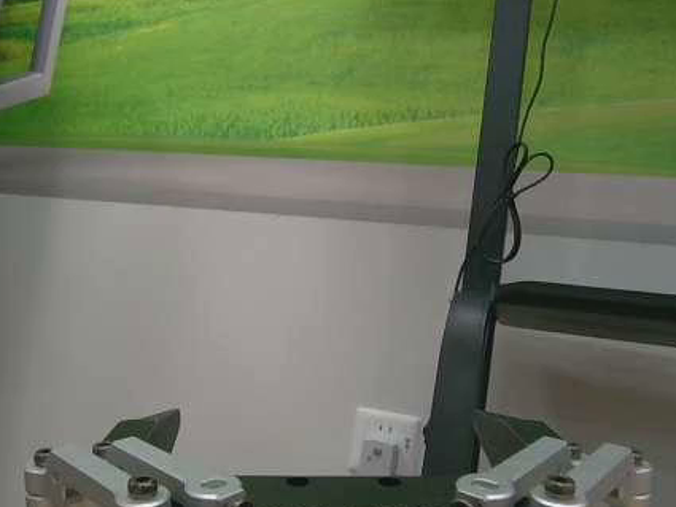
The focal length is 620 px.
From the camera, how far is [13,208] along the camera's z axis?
1.016 m

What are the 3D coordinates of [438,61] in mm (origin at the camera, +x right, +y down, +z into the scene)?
(137, -266, 880)

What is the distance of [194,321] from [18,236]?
36.3 cm

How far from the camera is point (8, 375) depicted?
0.968 m

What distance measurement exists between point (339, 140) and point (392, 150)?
0.078 m

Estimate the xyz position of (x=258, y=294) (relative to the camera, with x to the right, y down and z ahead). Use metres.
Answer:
(-0.115, 0.060, 0.888)

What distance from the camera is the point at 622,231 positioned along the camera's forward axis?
2.572 feet

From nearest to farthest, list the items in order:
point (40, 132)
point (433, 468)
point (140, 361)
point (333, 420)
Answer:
point (433, 468) → point (333, 420) → point (140, 361) → point (40, 132)

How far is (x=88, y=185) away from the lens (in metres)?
0.987

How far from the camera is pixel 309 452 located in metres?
0.832

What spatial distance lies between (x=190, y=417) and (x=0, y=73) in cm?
69.9

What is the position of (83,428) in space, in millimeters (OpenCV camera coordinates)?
(-392, 270, 920)

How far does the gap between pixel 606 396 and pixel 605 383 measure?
0.59 inches

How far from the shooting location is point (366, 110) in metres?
0.893

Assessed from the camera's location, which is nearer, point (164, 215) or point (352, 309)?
point (352, 309)

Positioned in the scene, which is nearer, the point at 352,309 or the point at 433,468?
the point at 433,468

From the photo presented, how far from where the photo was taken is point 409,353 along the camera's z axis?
32.38 inches

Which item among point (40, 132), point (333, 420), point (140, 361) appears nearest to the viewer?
point (333, 420)

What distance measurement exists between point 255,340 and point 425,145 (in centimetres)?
36.1

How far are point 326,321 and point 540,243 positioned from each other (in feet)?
0.971

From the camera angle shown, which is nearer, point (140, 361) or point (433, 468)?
point (433, 468)

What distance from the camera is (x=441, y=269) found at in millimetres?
831

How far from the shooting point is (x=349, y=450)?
32.27 inches
